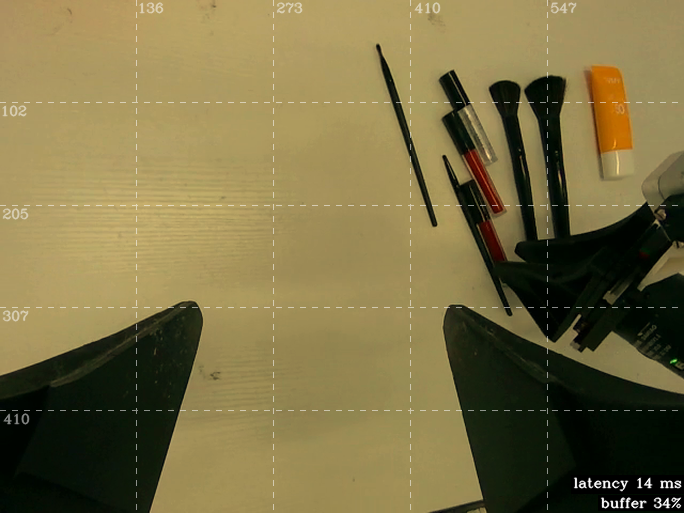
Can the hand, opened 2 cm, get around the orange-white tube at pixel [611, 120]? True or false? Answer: false
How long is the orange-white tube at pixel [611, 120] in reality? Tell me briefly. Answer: It measures roughly 11.5 cm.
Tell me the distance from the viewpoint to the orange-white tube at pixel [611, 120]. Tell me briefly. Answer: 41.7 cm or so.
